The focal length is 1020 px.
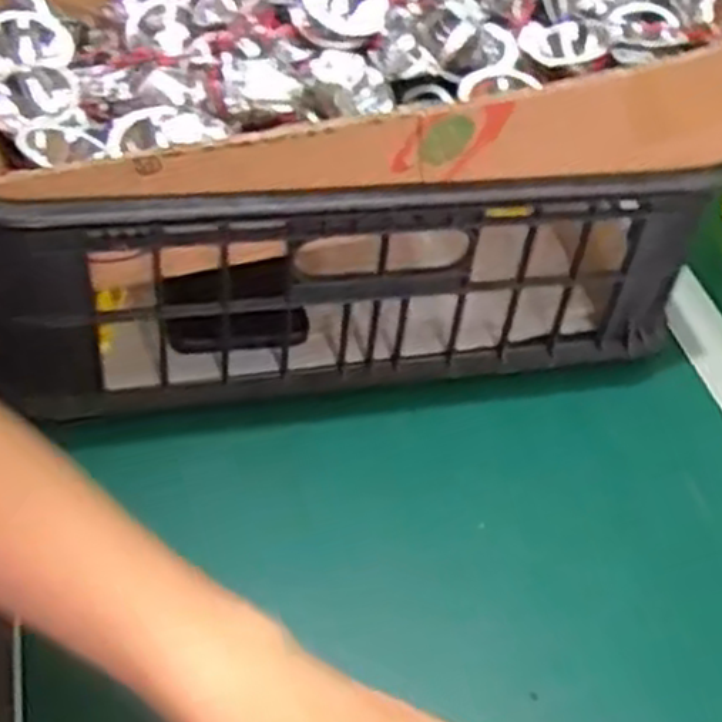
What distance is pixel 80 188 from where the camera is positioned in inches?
18.26

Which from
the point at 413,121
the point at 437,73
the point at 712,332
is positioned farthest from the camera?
the point at 712,332

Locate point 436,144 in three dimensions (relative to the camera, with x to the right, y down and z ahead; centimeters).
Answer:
(3.7, -10.3, 48.5)

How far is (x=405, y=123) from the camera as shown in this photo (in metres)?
0.473

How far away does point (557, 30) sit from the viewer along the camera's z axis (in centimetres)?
54.5

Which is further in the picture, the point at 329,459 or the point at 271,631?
the point at 329,459

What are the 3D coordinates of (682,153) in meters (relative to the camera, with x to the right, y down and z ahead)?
(0.170, -0.110, 0.523)

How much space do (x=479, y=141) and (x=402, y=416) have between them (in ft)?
0.538

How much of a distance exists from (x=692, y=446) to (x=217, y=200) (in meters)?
0.303

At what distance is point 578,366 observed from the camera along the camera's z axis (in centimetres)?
60.4

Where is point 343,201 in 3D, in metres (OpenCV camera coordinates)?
(-0.007, -0.076, 0.489)

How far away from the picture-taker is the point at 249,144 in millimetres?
464

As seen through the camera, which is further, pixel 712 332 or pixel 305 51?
pixel 712 332

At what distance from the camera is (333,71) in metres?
0.511

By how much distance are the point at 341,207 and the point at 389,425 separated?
13.9 centimetres

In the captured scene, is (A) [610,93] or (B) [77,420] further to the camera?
(B) [77,420]

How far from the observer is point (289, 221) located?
0.494 metres

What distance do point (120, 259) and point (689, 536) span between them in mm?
330

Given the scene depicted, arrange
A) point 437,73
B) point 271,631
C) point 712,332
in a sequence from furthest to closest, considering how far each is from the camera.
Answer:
point 712,332 → point 437,73 → point 271,631

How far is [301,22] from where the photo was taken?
0.556 meters

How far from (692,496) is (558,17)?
274mm

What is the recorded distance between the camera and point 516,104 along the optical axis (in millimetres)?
479

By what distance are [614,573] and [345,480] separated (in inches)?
5.96
